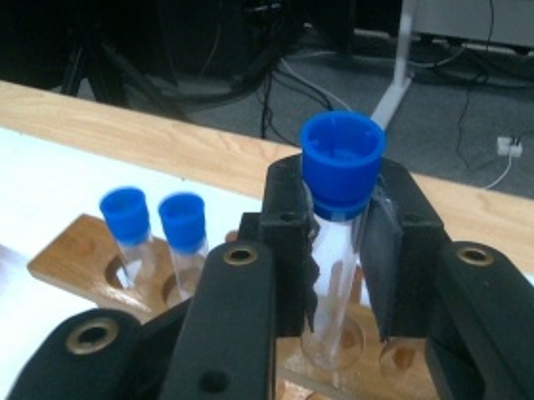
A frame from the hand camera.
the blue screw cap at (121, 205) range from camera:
155mm.
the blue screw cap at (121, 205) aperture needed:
15mm.
